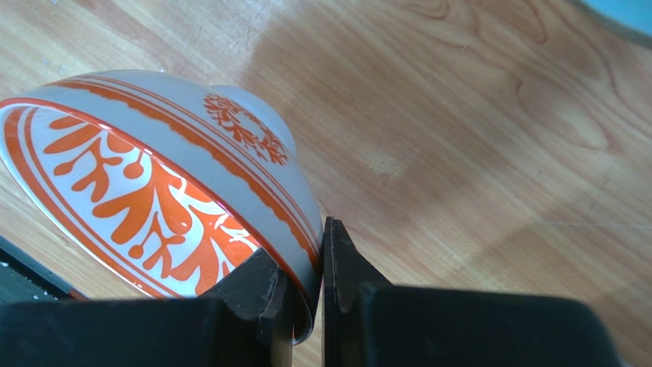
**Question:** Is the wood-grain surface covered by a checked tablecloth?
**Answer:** No, it is not.

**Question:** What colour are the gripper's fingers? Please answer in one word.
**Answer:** Black

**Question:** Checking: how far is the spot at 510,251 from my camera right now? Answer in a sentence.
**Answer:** I'd say 7.9 inches.

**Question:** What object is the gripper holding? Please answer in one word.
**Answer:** Bowl

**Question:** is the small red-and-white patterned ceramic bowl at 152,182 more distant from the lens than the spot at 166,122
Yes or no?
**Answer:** Yes

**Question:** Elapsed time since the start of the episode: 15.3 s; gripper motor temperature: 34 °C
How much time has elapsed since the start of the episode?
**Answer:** The elapsed time is 15.3 s.

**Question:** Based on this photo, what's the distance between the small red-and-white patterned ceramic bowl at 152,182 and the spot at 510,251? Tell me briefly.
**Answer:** Around 6.9 inches, point to point.

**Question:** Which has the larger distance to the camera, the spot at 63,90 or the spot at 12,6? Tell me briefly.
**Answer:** The spot at 12,6, I'd say.

